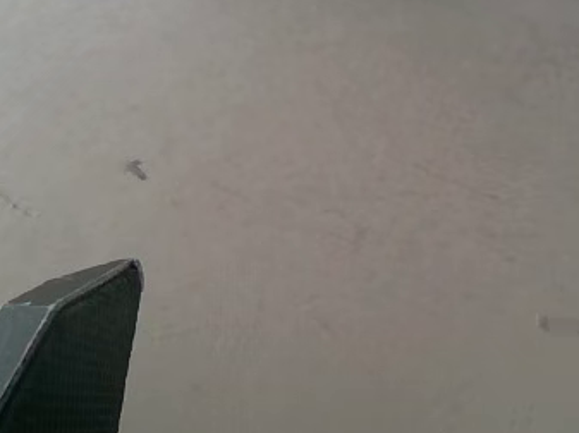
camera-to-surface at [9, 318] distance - 7 cm
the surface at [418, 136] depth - 24 cm
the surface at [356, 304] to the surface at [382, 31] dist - 15 cm
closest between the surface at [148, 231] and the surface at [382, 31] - the surface at [148, 231]
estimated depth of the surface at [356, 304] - 18 cm
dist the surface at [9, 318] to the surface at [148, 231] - 11 cm
